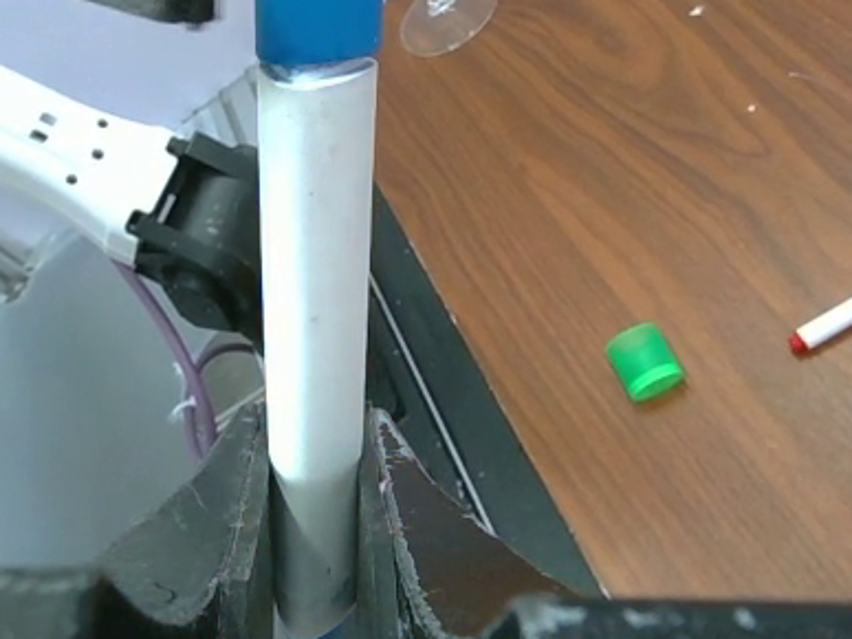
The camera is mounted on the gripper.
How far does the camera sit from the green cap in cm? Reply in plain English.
Relative to the camera, the green cap sits at a depth of 40.3 cm.
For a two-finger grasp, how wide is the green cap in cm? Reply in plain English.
For the green cap, the width is 2.7 cm.
